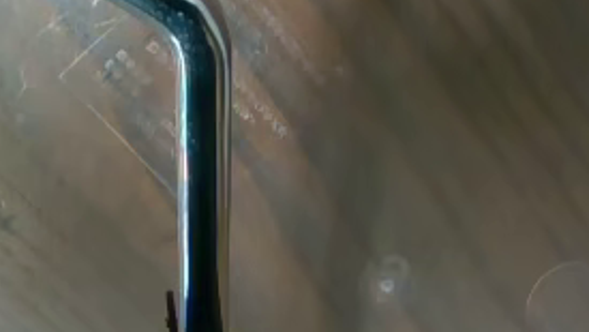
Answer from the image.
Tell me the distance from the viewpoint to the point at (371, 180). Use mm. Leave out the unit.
151
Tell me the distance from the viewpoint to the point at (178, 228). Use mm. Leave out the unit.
146
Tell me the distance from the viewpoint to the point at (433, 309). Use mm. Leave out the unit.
163
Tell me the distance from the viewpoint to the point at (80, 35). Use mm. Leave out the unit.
130
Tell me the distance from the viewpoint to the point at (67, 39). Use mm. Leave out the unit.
130
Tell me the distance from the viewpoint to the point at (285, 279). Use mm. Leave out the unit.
154
